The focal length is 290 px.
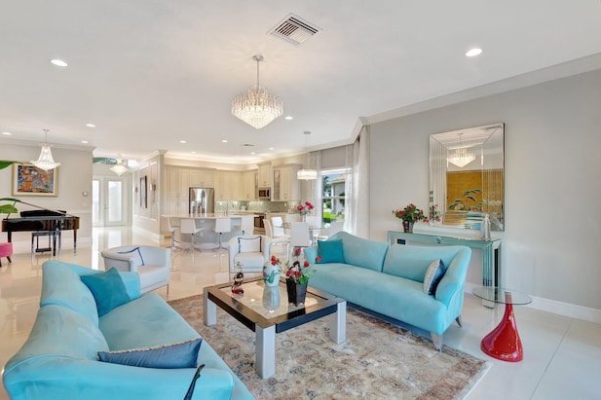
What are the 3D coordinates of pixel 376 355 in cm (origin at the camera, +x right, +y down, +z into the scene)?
(67, 139, 258)

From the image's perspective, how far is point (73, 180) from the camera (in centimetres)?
833

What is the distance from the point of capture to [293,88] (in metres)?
4.13

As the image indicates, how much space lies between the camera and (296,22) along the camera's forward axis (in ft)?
8.49

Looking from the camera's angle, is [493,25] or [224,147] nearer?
[493,25]

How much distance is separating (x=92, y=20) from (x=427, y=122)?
4.51 m

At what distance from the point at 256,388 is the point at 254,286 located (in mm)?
1282

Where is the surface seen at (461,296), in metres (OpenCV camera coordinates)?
(1.66, 1.00, 3.01)

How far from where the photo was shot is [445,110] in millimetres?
4555

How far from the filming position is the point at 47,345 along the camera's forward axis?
1.13m

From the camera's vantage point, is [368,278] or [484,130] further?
[484,130]

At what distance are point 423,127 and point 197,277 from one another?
4.60m

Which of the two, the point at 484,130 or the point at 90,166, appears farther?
the point at 90,166

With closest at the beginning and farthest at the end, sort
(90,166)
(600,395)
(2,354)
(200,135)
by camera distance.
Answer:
1. (600,395)
2. (2,354)
3. (200,135)
4. (90,166)

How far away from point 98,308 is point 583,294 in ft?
16.6

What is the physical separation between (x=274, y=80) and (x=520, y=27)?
104 inches

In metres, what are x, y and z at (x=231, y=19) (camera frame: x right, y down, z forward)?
(-0.61, -1.58, 2.54)

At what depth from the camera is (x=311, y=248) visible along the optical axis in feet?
14.1

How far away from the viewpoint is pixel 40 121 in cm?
584

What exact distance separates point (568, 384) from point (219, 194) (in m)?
10.5

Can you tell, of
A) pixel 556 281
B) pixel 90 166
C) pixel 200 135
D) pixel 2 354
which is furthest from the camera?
pixel 90 166

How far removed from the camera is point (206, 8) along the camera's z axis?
2.39m

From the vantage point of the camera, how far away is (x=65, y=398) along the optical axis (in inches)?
38.0
